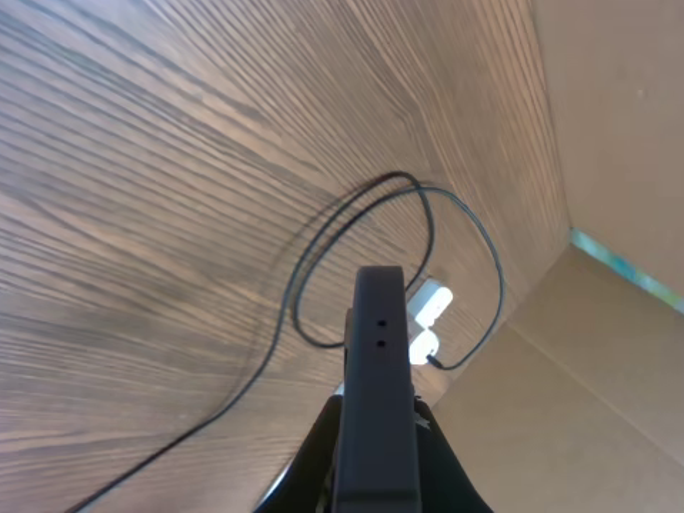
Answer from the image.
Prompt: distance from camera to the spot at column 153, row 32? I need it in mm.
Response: 256

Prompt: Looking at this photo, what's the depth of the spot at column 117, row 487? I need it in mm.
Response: 461

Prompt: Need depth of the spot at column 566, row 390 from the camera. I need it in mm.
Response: 838

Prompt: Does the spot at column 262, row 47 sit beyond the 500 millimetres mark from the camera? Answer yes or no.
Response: No

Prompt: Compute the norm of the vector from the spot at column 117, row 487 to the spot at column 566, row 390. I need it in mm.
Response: 740

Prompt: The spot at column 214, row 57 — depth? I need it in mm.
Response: 283

